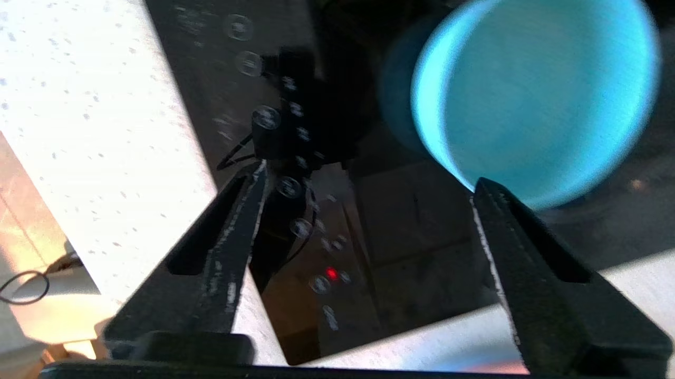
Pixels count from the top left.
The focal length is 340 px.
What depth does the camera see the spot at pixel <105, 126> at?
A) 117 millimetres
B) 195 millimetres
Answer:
B
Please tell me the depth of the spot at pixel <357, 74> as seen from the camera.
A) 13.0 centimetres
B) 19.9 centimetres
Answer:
B
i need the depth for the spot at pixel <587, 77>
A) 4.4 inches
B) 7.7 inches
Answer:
B
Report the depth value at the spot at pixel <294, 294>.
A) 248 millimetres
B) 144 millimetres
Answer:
A
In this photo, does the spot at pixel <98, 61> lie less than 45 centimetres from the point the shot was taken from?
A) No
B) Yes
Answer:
B
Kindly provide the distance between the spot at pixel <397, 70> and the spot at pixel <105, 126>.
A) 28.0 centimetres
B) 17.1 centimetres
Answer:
B
